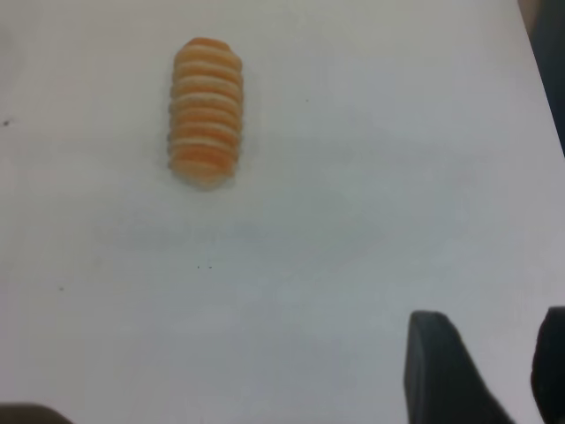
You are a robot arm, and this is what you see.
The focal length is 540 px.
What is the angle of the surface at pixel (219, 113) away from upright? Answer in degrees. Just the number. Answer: 70
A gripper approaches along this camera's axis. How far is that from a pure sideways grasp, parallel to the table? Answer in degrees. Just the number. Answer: 63
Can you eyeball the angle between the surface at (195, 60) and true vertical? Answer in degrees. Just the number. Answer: 84
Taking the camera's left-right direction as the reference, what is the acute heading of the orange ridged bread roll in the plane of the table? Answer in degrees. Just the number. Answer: 88
